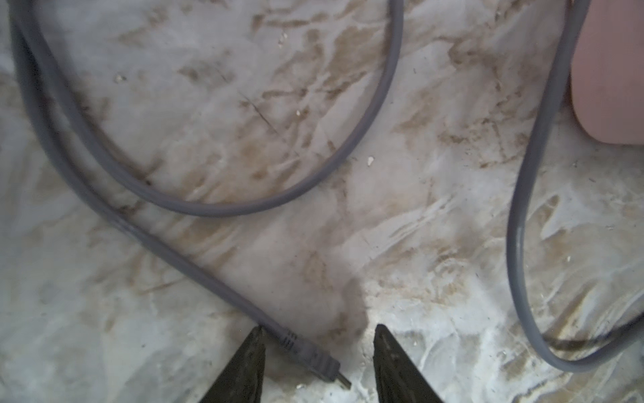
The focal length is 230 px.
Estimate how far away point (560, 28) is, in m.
0.106
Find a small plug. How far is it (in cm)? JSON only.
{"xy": [316, 358], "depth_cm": 9.9}
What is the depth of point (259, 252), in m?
0.094
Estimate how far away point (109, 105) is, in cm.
8.4
